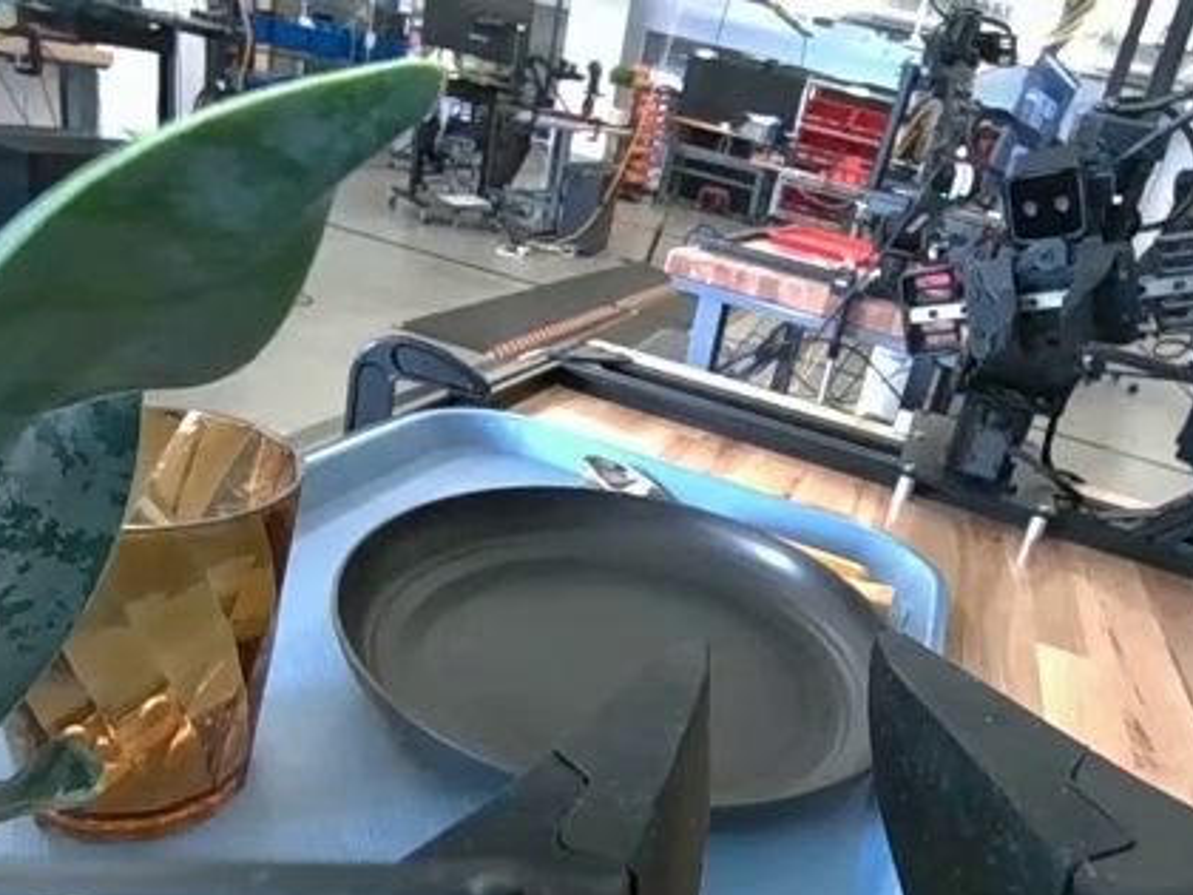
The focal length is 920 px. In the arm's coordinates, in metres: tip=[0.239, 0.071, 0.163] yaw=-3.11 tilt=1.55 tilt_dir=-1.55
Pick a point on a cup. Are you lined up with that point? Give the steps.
Cup: at (151, 683)
Where the gripper would land, going straight down: below the picture
Gap right in the picture ≈ -0.149 m
Gap up in the picture ≈ 0.126 m
Picture right, in the arm's axes = (cos(yaw), sin(yaw)) = (cos(-3.11), sin(-3.11)) = (-1.000, -0.032)
Picture up, in the arm's axes = (-sin(yaw), cos(yaw)) = (0.032, -1.000)
Move = gap right · picture right + gap up · picture up = -0.149 · (-1.000, -0.032) + 0.126 · (0.032, -1.000) = (0.153, -0.121) m
Goal = tip + move = (0.239, 0.071) + (0.153, -0.121) = (0.392, -0.050) m
Length of the move = √(0.153² + (-0.121)²) = 0.195 m
Lined up (within 0.02 m)? 0.195 ≥ 0.02, so no
